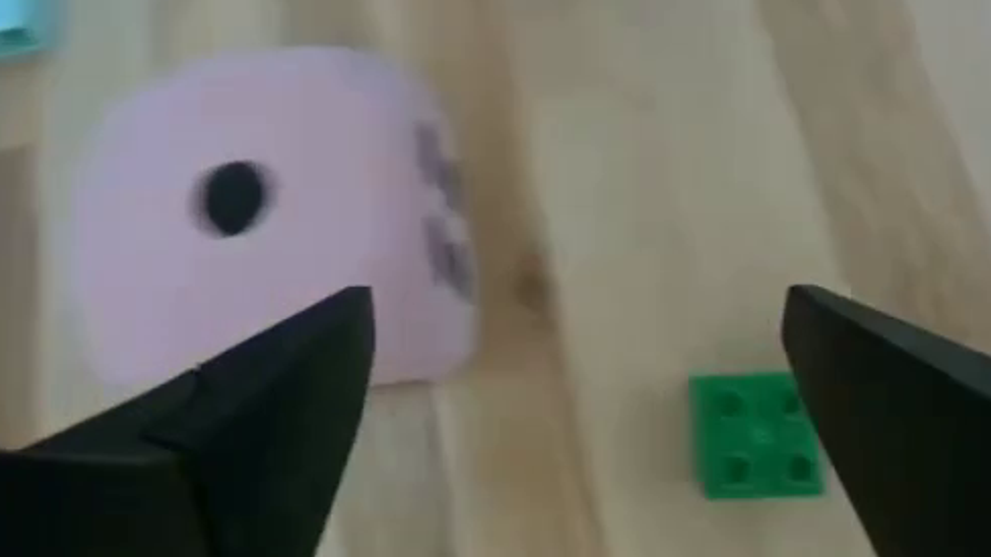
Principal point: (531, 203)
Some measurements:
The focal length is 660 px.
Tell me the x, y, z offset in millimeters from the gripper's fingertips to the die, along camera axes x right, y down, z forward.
(-66, -18, 28)
